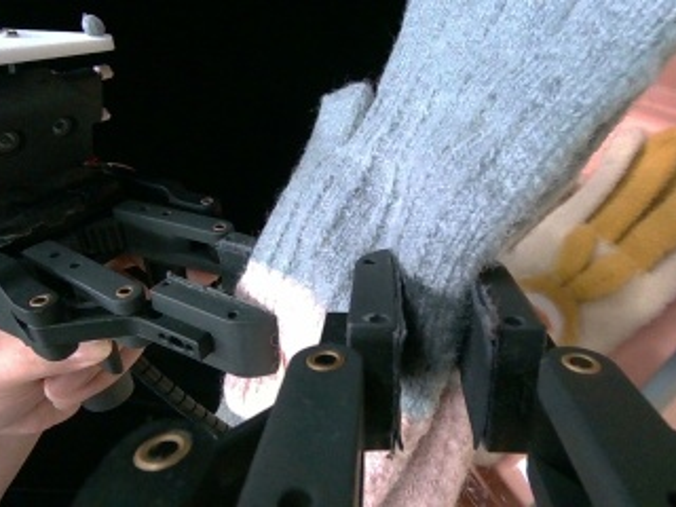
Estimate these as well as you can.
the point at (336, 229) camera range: 11 cm
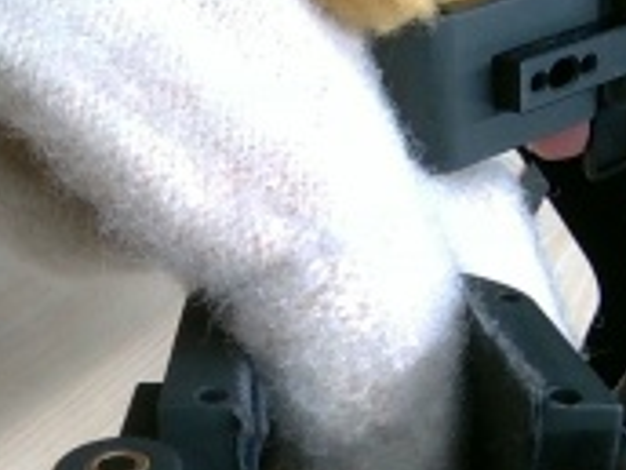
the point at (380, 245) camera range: 8 cm
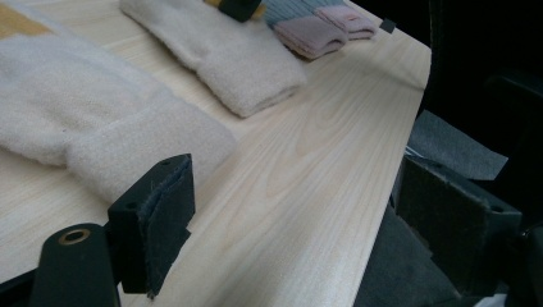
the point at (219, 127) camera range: 17 cm
